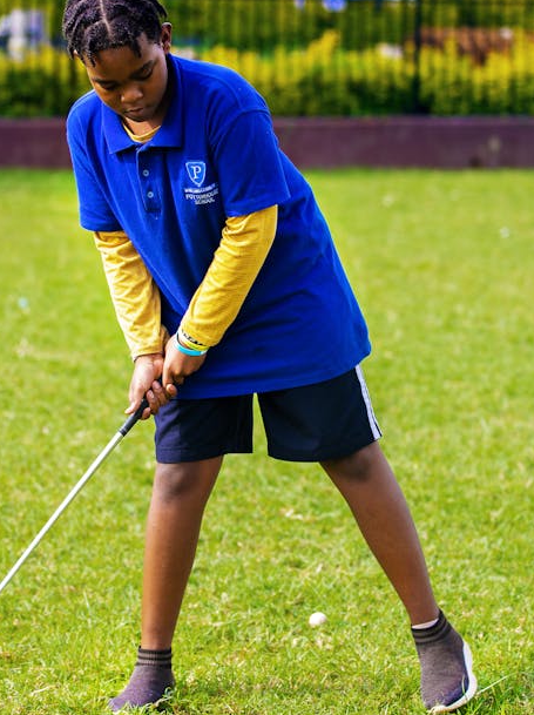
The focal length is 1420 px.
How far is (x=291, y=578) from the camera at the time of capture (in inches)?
159

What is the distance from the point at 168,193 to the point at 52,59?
11068mm

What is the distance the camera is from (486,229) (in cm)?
990

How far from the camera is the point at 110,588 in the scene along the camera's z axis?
3.99 metres

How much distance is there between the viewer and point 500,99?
14.2m

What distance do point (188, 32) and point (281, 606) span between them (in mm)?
11952

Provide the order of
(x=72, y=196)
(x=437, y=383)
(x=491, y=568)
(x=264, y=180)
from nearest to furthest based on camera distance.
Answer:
(x=264, y=180) < (x=491, y=568) < (x=437, y=383) < (x=72, y=196)

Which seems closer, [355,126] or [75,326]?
[75,326]

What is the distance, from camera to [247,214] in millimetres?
2998

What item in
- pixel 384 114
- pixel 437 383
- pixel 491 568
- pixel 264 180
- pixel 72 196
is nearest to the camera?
pixel 264 180

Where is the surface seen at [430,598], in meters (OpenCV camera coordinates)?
(0.38, 0.57, 3.36)

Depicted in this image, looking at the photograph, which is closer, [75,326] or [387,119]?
[75,326]

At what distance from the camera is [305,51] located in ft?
48.8

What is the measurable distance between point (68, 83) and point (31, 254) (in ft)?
16.5

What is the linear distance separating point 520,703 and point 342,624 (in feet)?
1.98

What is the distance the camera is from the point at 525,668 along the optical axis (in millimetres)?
3500

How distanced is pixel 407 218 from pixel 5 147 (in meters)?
4.51

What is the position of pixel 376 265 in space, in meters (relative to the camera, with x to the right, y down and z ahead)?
(0.66, -0.55, 8.57)

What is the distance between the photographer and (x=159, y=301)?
3.32m

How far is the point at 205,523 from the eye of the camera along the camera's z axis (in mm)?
4493

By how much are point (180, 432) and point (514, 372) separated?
10.4 ft

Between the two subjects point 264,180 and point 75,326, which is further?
point 75,326

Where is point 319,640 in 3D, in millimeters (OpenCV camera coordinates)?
(136, 727, 3668)
